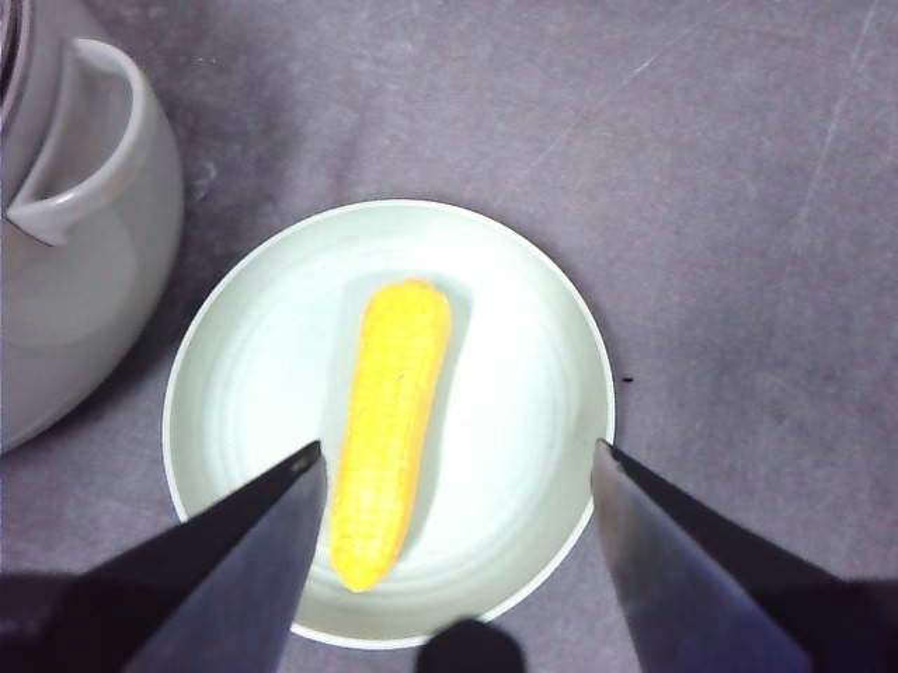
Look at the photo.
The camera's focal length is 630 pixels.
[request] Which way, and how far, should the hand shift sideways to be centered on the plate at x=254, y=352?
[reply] left: 10.0 centimetres
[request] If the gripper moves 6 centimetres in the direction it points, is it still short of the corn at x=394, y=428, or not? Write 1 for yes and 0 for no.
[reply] 1
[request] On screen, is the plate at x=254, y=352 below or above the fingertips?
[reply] above
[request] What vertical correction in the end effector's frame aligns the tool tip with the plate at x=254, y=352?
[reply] down: 4.7 centimetres
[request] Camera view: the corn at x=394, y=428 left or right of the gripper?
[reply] left
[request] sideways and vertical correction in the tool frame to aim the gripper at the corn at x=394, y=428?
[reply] left: 2.7 centimetres, down: 5.9 centimetres
